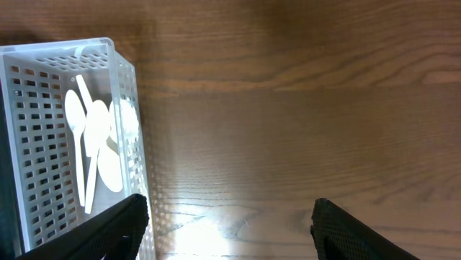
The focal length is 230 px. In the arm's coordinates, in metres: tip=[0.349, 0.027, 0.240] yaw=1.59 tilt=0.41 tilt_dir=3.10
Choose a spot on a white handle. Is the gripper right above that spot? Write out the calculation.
White handle: at (91, 172)
Spot straight below the gripper: (224, 149)
Error right in the image ~ -0.191 m
Error up in the image ~ -0.034 m
Image right, in the arm's axes = (cos(yaw), sin(yaw)) = (cos(1.59), sin(1.59)) = (-0.019, 1.000)
Image up, in the arm's axes = (-sin(yaw), cos(yaw)) = (-1.000, -0.019)
Move = error right * image right + error up * image up = -0.191 * (-0.019, 1.000) + (-0.034) * (-1.000, -0.019) = (0.038, -0.190) m
New position = tip + move = (0.349, 0.027) + (0.038, -0.190) = (0.387, -0.163) m
Length of the move = sqrt(0.038**2 + (-0.190)**2) = 0.194 m
Lined up (within 0.02 m)? 0.194 >= 0.02, so no
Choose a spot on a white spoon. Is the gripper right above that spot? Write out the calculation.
White spoon: at (73, 105)
Spot straight below the gripper: (224, 149)
Error right in the image ~ -0.211 m
Error up in the image ~ 0.062 m
Image right, in the arm's axes = (cos(yaw), sin(yaw)) = (cos(1.59), sin(1.59)) = (-0.019, 1.000)
Image up, in the arm's axes = (-sin(yaw), cos(yaw)) = (-1.000, -0.019)
Move = error right * image right + error up * image up = -0.211 * (-0.019, 1.000) + 0.062 * (-1.000, -0.019) = (-0.058, -0.212) m
New position = tip + move = (0.349, 0.027) + (-0.058, -0.212) = (0.291, -0.185) m
Length of the move = sqrt((-0.058)**2 + (-0.212)**2) = 0.220 m
Lined up (within 0.02 m)? 0.220 >= 0.02, so no
